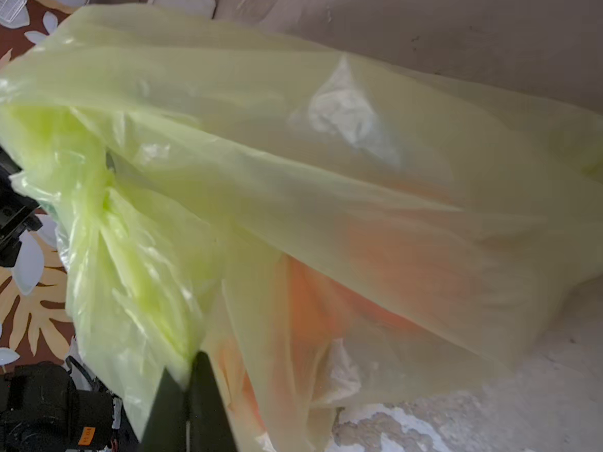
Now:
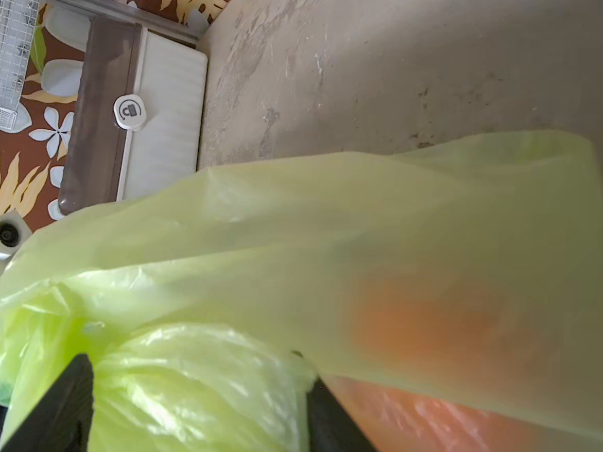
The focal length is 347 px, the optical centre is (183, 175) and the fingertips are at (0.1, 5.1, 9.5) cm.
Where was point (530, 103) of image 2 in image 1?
[493, 48]
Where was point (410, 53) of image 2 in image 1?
[410, 9]
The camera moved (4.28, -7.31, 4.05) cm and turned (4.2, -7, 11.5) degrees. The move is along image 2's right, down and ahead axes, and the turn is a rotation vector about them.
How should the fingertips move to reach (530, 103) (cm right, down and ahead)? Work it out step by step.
Match in image 1: (493, 48)
Lens distortion: small
With the camera's turn undone = (493, 48) rotated by (-4.2, 7, -11.5) degrees = (532, -6)
Disparity in y = -6 - 103 = -109 px
Pixels from centre = -6 - 175 = -181 px
Depth = (focal length × move down - pixels from centre × move ahead) / disparity = (347 × (-7.31) - (-181) × 4.05) / (-109) = (-2536.57 - (-733.05)) / (-109) = -1803.52 / (-109) = 16.5 cm
Right of the camera ≈ 16.6 cm
Down from the camera ≈ -3.2 cm
From the fingertips = (right, down, depth) - fingertips = (16.6, -3.2, 16.5) - (0.1, 5.1, 9.5) = (16.5, -8.3, 7.0) cm
Would the fingertips close on that exact spot? no
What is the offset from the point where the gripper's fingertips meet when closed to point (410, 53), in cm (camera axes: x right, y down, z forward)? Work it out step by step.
Match in image 1: (410, 9)
Lens distortion: small
With the camera's turn undone = (410, 9) rotated by (-4.2, 7, -11.5) degrees = (427, -21)
Disparity in y = -21 - 53 = -74 px
Pixels from centre = -21 - 175 = -196 px
Depth = (focal length × move down - pixels from centre × move ahead) / disparity = (347 × (-7.31) - (-196) × 4.05) / (-74) = (-2536.57 - (-793.8)) / (-74) = -1742.77 / (-74) = 23.6 cm
Right of the camera ≈ 15.5 cm
Down from the camera ≈ -7.7 cm
From the fingertips = (right, down, depth) - fingertips = (15.5, -7.7, 23.6) - (0.1, 5.1, 9.5) = (15.4, -12.8, 14.1) cm
Would the fingertips close on that exact spot? no
